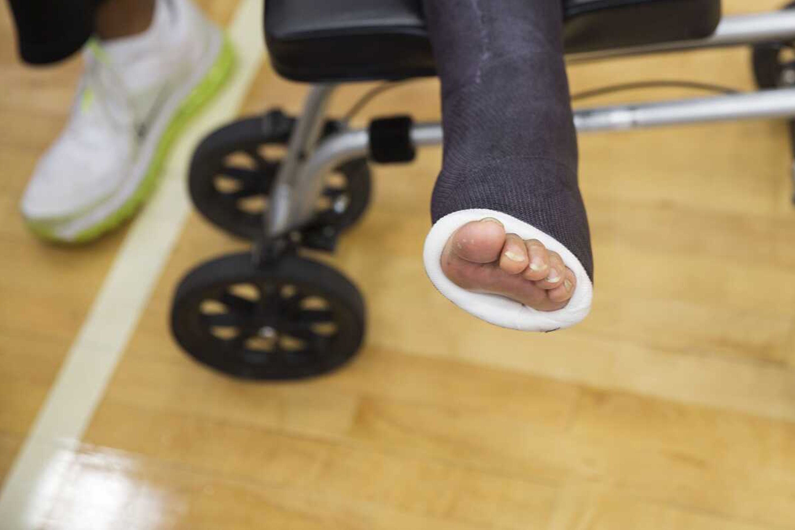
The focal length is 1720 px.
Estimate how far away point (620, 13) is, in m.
1.315
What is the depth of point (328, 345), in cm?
154.2
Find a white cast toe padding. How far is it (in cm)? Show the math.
Location: (499, 302)
Opposite edges: (427, 240), (585, 315)
Apparent size = √((585 - 427)² + (315 - 240)²) = 175 px
Real size ≈ 11.3 cm
Depth = focal length × real size / apparent size = 1720 × 11.3 / 175 = 111.1 cm
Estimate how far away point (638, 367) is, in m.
1.564
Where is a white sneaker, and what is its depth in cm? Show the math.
Location: (126, 119)
Opposite edges: (47, 237), (199, 10)
Apparent size = √((199 - 47)² + (237 - 10)²) = 273 px
Real size ≈ 26.8 cm
Depth = focal length × real size / apparent size = 1720 × 26.8 / 273 = 168.8 cm
